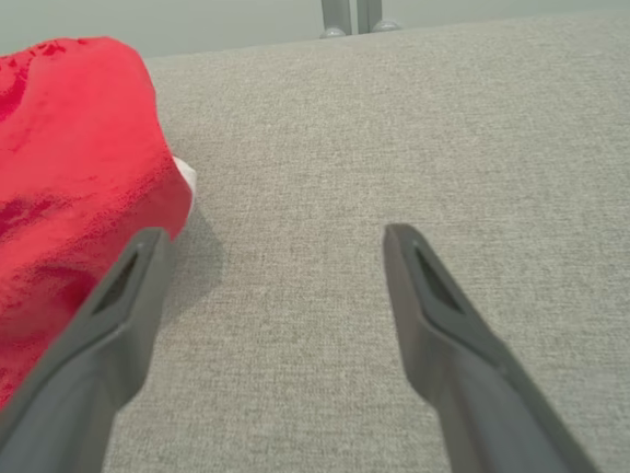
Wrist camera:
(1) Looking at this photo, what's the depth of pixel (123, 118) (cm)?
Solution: 19.2 cm
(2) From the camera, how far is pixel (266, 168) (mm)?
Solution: 274 mm
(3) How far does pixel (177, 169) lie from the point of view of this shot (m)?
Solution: 0.190 m
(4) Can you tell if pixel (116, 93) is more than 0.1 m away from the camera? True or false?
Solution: true
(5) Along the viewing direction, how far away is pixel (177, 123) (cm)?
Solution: 32.1 cm
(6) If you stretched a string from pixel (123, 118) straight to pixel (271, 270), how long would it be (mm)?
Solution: 85 mm
